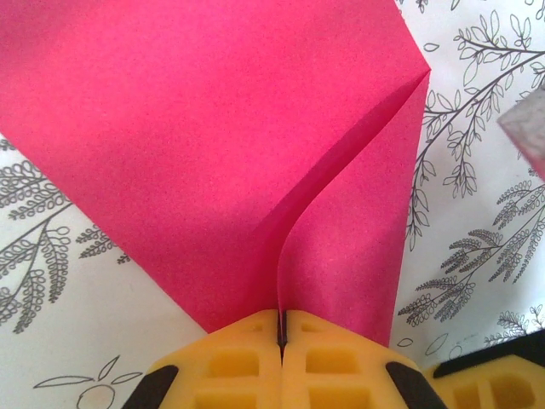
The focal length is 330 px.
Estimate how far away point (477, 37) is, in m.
0.104
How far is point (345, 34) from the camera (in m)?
0.088
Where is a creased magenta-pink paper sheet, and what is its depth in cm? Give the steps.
Position in the image: (233, 136)
Opposite edges: (43, 171), (411, 171)
Size in pixels = 411 - 43 = 368 px
Actual size ~ 9.6 cm
Distance = focal length * actual size / size in pixels = 330 * 9.6 / 368 = 8.6 cm
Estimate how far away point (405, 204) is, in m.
0.102
